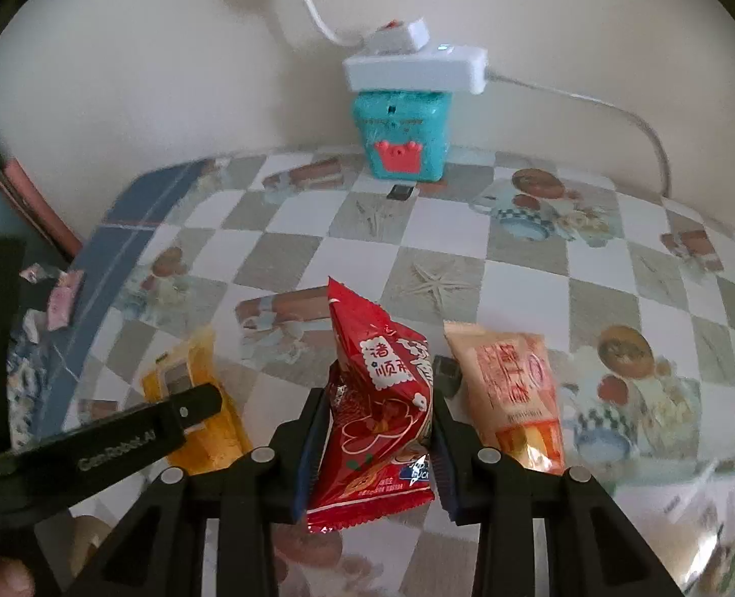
Query: Estimate depth: the white power strip at (415, 67).
A: 39 mm
B: 85 mm
C: 18 mm
D: 184 mm
Result: D
Query: Guess how far the red snack packet at (382, 408) is from the lens.
A: 98 mm
B: 59 mm
Result: A
Query: As seen in the photo, which lies farther from the camera: the small black chip at (399, 191) or the teal box at (400, 135)?
A: the small black chip
B: the teal box
Result: A
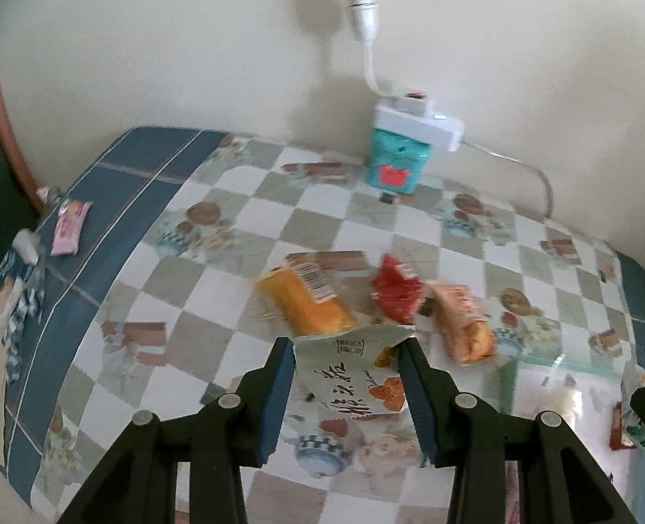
Query: Estimate depth: the small teal box at (396, 165).
A: 760 mm
B: 375 mm
Result: B
Query: Guess how far the table at (162, 208) is from the lens.
A: 543 mm
B: 781 mm
C: 377 mm
Result: C
Query: As seen in the photo, which lies farther from the camera: the white power strip at (418, 124) or the pale green packet at (351, 375)?
A: the white power strip
B: the pale green packet
Result: A
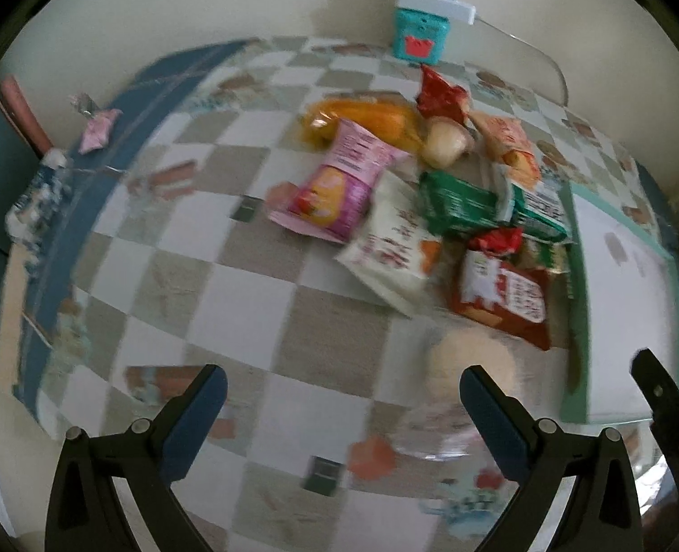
Query: Estimate depth: the red-and-white pouch at (500, 294).
A: 270 mm
B: 519 mm
C: 141 mm
D: 73 mm
Result: C
Query: Guess how far the checked tablecloth at (235, 294) is from the lens.
A: 37 mm
B: 17 mm
C: 173 mm
D: 80 mm
Result: C
Query: As seen in the photo, which lies farther from the camera: the spot at (506, 449) or the spot at (212, 357)?
A: the spot at (212, 357)
B: the spot at (506, 449)
Result: A
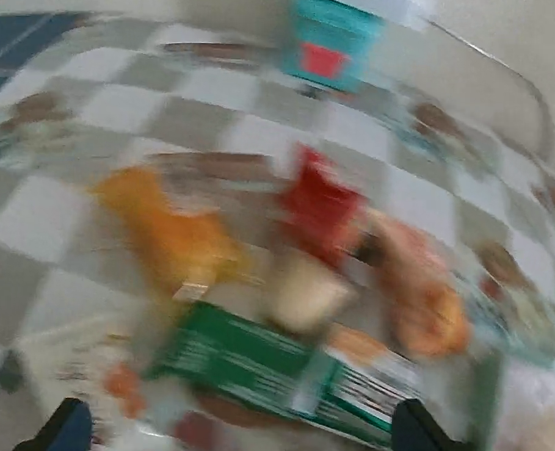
Query: Estimate depth: the green packet at (241, 360).
A: 281 mm
B: 174 mm
Result: B
Query: Guess how far the spot at (50, 306) is from the lens.
A: 99 mm
B: 51 mm
C: 190 mm
D: 26 mm
Result: C
Query: As seen in the photo, which lies farther from the camera: the spot at (75, 168) or the spot at (403, 201)?
A: the spot at (75, 168)
B: the spot at (403, 201)
Result: B
